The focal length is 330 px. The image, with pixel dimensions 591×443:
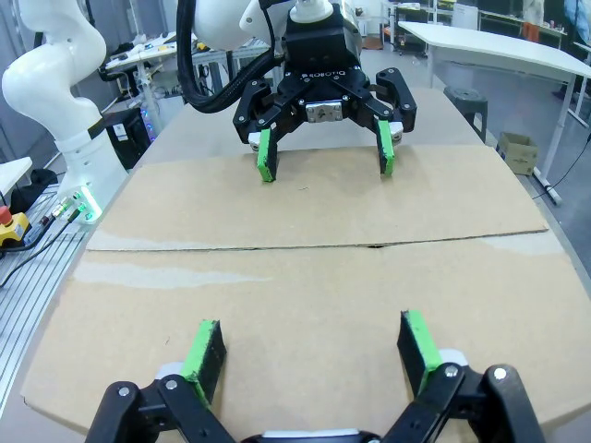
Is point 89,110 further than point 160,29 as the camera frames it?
No

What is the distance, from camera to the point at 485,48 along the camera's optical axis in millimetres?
1071

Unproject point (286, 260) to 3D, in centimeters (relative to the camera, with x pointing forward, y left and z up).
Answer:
(18.6, 0.5, -1.8)

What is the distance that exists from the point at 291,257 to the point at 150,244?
0.116 metres

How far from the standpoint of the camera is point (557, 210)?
1.549 meters

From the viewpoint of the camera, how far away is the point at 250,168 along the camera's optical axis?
0.957ft

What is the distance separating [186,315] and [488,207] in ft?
0.678

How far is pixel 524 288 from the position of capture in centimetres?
15.5

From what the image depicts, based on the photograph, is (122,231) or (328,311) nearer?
(328,311)

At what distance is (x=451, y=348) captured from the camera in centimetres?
13.7

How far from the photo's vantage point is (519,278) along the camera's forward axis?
160mm

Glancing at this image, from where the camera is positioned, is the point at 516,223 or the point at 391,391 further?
the point at 516,223

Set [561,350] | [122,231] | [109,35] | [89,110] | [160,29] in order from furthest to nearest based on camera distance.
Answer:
[160,29]
[109,35]
[89,110]
[122,231]
[561,350]

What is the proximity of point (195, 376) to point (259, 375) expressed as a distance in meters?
0.042

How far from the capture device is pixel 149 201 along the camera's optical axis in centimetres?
27.4

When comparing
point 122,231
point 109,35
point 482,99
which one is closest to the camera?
point 122,231

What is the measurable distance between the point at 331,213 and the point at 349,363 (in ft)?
0.335

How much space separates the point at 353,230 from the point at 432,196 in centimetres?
6.8

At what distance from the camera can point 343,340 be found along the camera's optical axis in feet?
0.482

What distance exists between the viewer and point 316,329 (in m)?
0.152

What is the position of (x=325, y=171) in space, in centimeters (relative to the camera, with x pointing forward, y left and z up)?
(27.8, -2.5, 4.9)

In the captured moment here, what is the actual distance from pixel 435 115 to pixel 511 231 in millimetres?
457

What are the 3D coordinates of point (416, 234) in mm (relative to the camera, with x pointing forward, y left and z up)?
(192, -72, -3)
